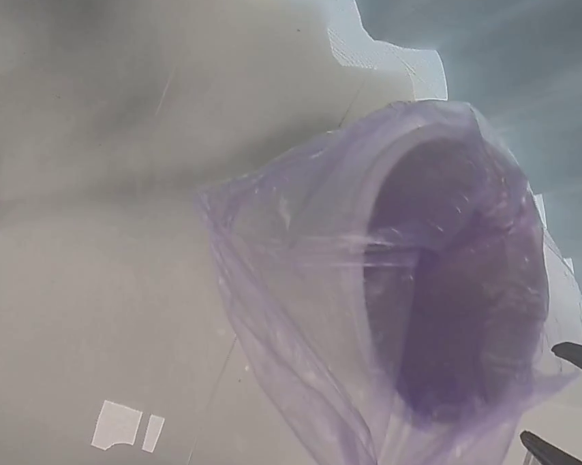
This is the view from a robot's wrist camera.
The distance between the lens and the surface at <220, 297> is 15.6 inches.
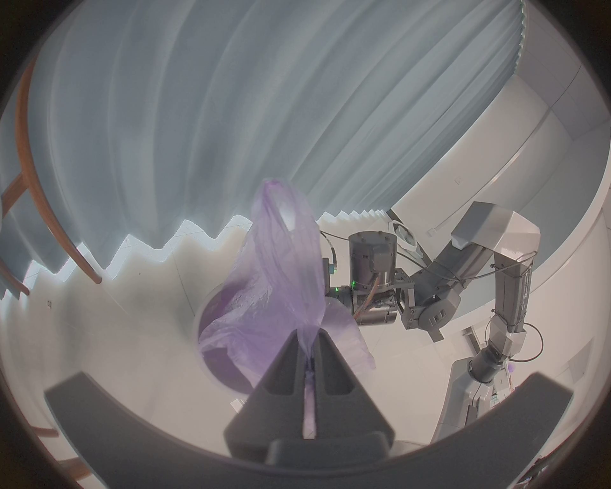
The distance between the lens and the surface at <208, 274> is 19.9 inches.
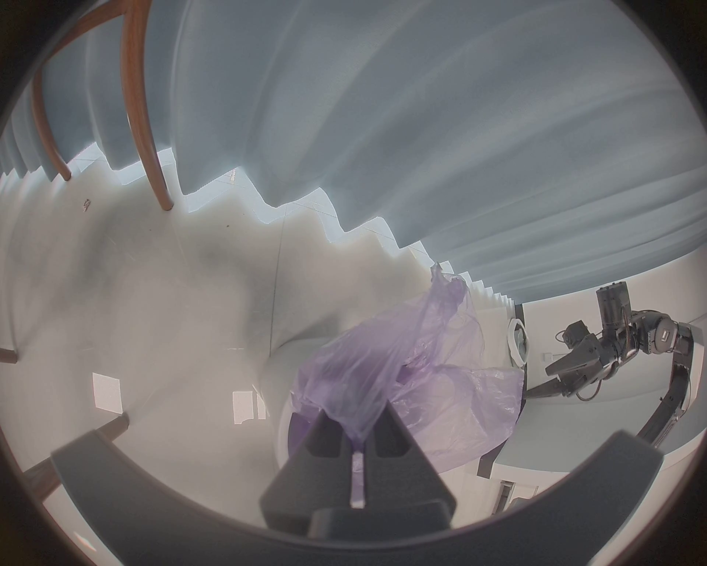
The distance between the lens and the surface at <222, 200> is 14.0 inches.
